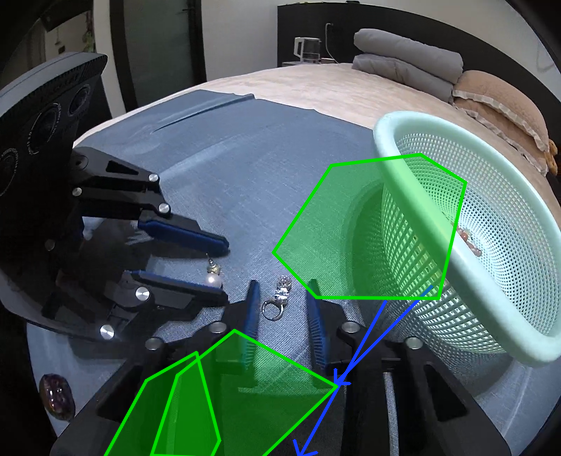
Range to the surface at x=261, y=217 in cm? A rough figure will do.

about 17 centimeters

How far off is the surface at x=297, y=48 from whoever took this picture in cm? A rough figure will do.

about 120 centimeters

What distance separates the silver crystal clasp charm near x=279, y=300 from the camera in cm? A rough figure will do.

about 13 centimeters

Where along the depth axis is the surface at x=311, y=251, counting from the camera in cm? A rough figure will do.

about 15 centimeters

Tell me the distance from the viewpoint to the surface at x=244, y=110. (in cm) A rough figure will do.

about 33 centimeters

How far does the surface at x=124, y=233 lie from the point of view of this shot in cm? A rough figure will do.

about 16 centimeters

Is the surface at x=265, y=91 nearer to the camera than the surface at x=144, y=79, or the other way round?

the surface at x=265, y=91

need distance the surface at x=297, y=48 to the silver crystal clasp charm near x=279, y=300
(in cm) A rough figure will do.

about 181 centimeters

